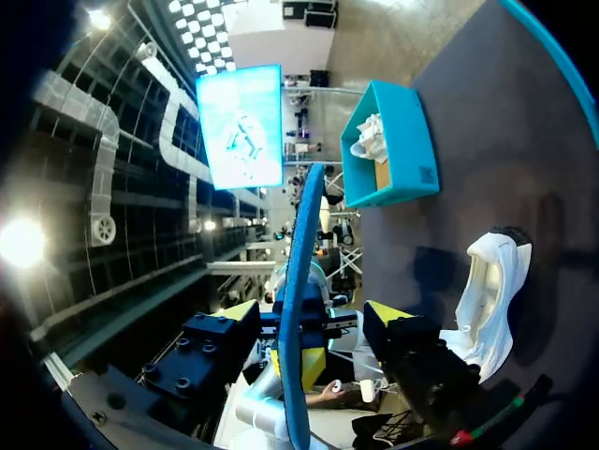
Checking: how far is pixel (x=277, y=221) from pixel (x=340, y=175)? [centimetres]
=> ~348.8 cm
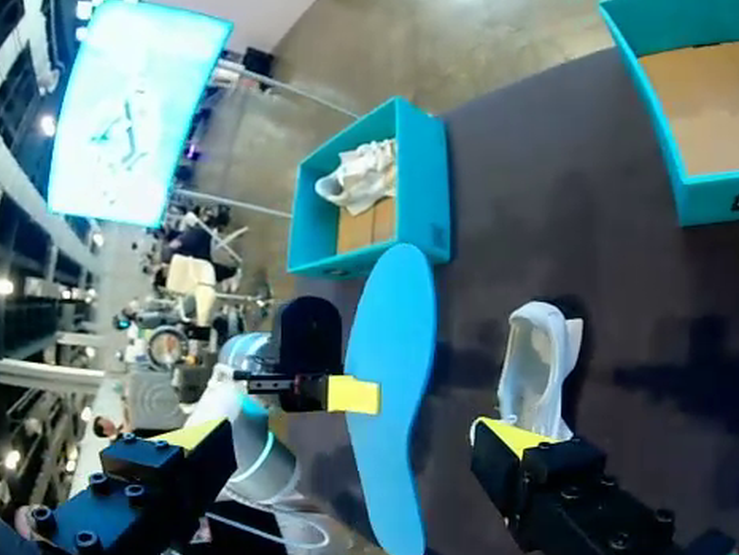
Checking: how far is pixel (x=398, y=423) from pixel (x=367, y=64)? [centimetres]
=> ~291.2 cm
